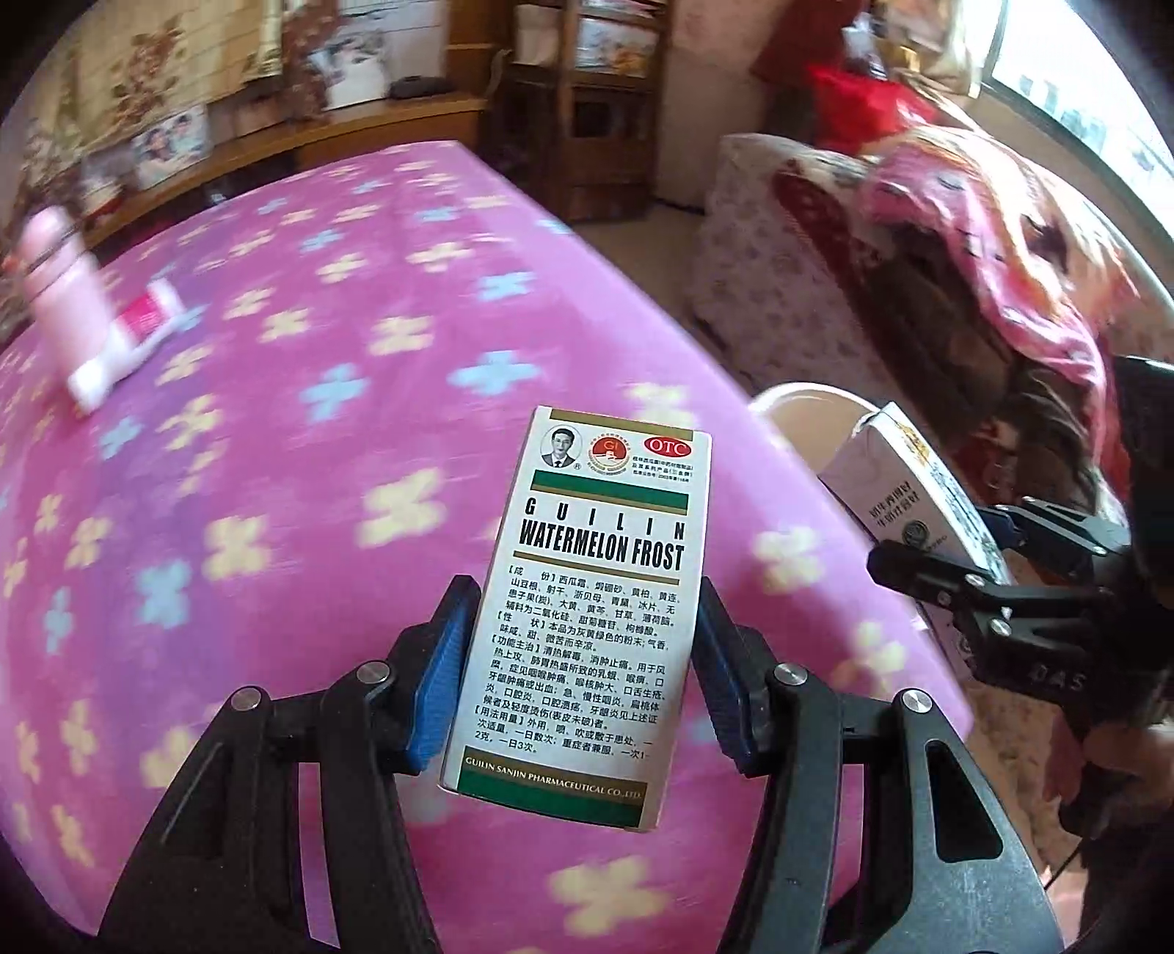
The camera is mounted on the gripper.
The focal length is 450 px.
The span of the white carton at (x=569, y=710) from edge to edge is 0.047 m.
